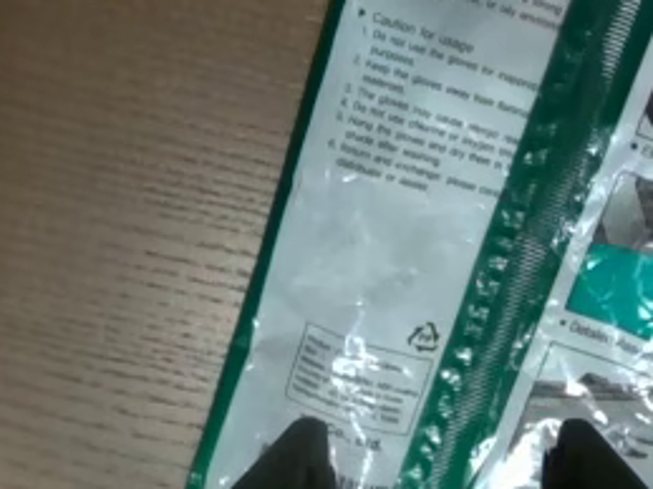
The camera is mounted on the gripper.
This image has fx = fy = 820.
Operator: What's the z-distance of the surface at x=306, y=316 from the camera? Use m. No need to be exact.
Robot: About 0.21 metres.
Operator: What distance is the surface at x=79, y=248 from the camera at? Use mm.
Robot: About 226 millimetres.
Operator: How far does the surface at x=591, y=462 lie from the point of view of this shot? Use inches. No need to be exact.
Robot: About 3 inches.
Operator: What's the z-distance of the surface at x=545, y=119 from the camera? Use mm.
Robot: About 189 millimetres.
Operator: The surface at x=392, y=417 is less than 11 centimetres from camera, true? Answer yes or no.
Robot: No.
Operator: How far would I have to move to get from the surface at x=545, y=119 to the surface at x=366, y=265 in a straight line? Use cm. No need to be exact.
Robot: About 6 centimetres.
